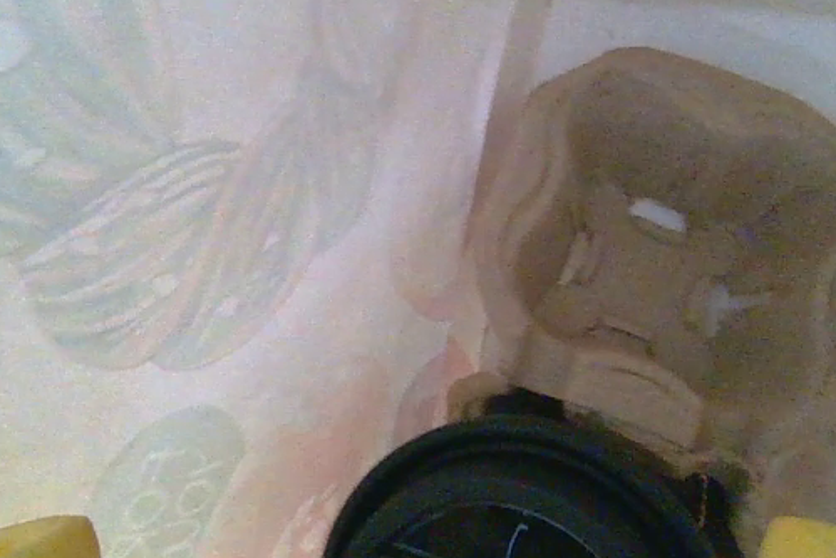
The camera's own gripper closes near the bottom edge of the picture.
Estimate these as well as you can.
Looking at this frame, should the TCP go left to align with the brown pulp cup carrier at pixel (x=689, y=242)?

No.

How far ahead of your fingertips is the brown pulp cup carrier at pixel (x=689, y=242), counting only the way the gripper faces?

Around 14.5 centimetres.

